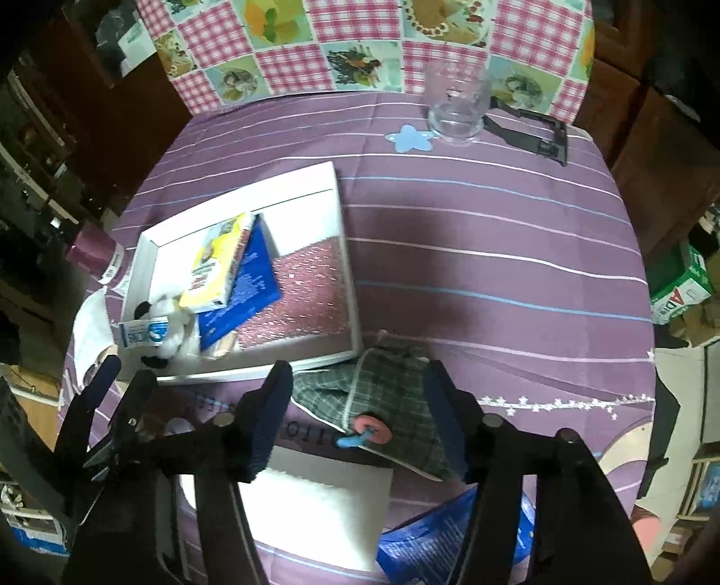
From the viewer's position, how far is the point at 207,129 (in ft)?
1.458

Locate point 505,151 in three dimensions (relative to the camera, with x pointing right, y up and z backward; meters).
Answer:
(0.189, 0.185, -0.280)

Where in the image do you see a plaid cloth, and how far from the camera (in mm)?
[386,391], 154 mm

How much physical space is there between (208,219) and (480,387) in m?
0.340

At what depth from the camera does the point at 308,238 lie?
0.271m

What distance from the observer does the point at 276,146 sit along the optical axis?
1.162ft

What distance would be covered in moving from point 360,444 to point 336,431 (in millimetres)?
40

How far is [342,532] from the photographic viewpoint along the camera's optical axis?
0.116 meters

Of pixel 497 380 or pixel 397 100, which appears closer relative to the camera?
pixel 497 380

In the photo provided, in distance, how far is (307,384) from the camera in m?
0.185

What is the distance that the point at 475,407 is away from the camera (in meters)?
0.082

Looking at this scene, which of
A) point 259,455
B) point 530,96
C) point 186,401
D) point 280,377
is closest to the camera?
point 259,455

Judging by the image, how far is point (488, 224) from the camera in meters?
0.244

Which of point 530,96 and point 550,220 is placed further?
point 530,96

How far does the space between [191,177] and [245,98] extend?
213mm

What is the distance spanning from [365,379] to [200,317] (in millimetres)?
184

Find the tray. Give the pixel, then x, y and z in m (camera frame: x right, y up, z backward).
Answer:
(300,218), at (-0.060, 0.084, -0.284)

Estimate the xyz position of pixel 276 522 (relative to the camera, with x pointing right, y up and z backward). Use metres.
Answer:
(-0.049, -0.138, -0.122)

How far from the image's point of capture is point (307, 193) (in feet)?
0.963
